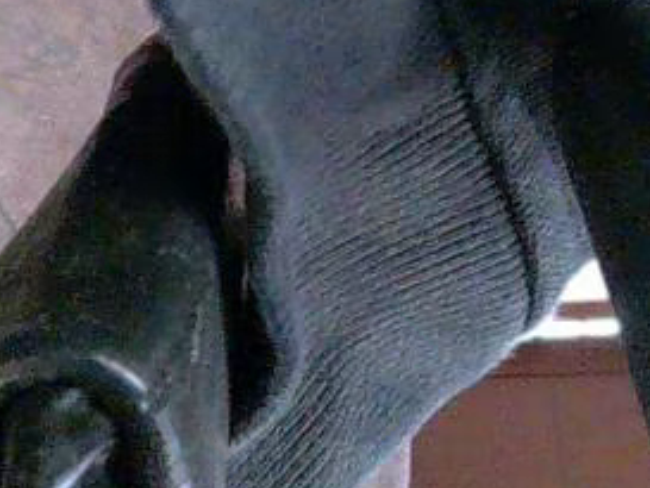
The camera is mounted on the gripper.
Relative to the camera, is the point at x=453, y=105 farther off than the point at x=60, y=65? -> no
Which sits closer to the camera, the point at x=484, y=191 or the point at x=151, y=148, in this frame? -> the point at x=151, y=148
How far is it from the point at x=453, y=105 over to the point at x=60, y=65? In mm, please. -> 539 mm
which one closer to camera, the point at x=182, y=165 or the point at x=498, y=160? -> the point at x=182, y=165
